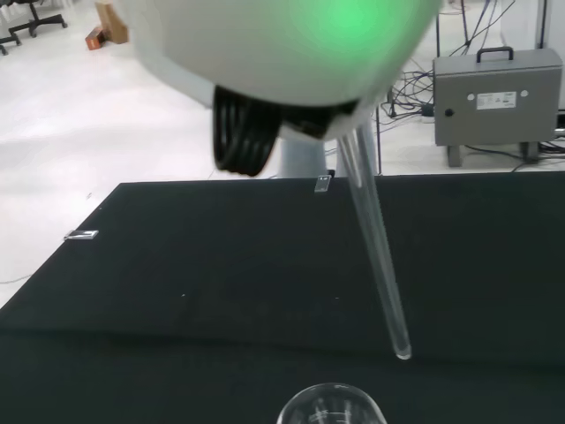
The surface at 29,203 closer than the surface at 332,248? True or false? False
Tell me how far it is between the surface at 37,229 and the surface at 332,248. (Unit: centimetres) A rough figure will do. 200 centimeters
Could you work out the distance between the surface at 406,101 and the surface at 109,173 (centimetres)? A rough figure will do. 159 centimeters
